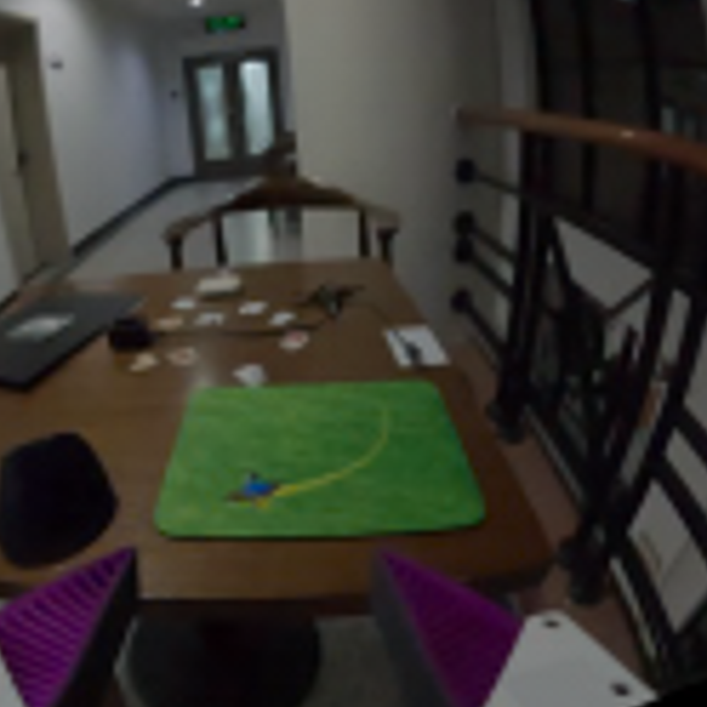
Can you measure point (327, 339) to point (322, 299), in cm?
It's about 12.5 cm.
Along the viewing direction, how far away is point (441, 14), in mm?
I'd estimate 1382 mm.
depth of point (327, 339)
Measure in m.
The camera is 0.634 m from point (327, 339).
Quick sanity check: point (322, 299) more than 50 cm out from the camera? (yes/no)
yes
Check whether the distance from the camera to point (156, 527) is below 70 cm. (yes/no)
yes
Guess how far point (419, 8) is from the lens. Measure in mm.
Its depth is about 1366 mm.
